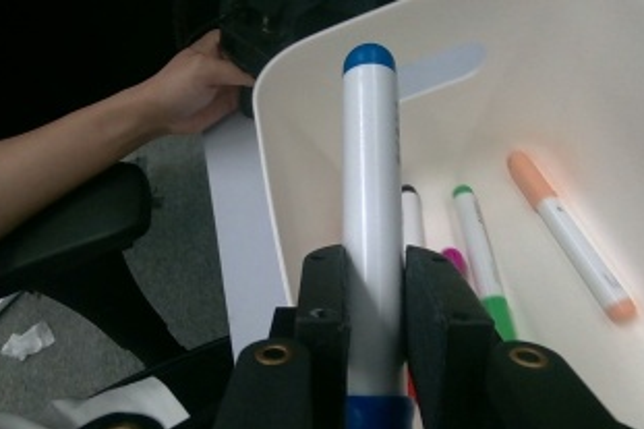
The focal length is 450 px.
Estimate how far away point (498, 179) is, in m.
0.323
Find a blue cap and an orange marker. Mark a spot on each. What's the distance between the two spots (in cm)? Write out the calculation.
Blue cap: at (369, 54), depth: about 14.1 cm
Orange marker: at (613, 299), depth: about 25.7 cm
Difference in the image plane: about 17.6 cm
Depth difference = 25.7 - 14.1 = 11.6 cm
Total distance = sqrt(difference in the image plane^2 + depth difference^2) = sqrt(17.6^2 + 11.6^2) = 21.1 cm
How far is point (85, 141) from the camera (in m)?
0.373
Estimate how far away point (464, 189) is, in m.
0.318
